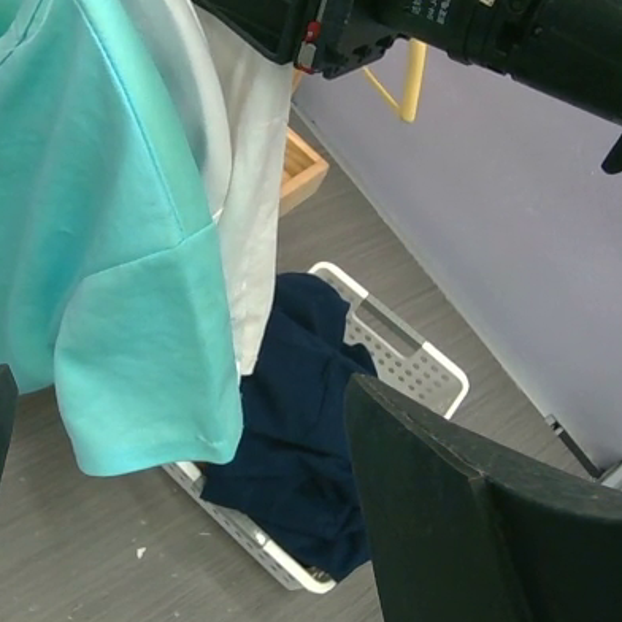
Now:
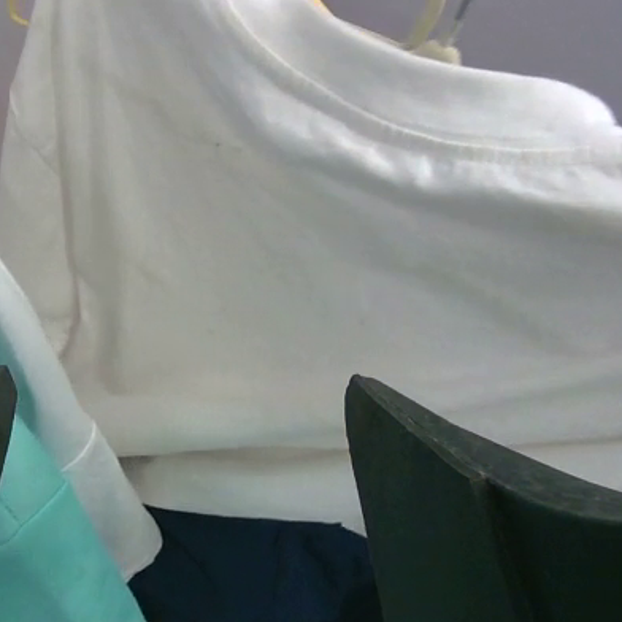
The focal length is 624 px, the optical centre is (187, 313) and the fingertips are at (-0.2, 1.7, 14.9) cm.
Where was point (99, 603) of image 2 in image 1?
[223, 337]
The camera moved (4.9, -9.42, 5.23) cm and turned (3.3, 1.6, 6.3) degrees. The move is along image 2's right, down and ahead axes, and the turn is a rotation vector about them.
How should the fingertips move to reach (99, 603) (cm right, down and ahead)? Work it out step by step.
Match in image 1: (223, 337)
Lens distortion: small
Without the rotation = (223, 337) rotated by (-3.3, -1.6, -6.3) degrees = (210, 370)
Parallax in y = 370 - 603 = -233 px
Pixels from centre = 370 - 313 = 57 px
Depth = (focal length * move down - pixels from centre * move ahead) / parallax = (624 * (-9.42) - 57 * 5.23) / (-233) = (-5878.08 - 298.11) / (-233) = -6176.19 / (-233) = 26.5 cm
Right of the camera ~ -3.8 cm
Down from the camera ~ 12.5 cm
From the fingertips = (right, down, depth) - fingertips = (-3.8, 12.5, 26.5) - (-0.2, 1.7, 14.9) = (-3.6, 10.8, 11.6) cm
Would the fingertips close on that exact spot? no
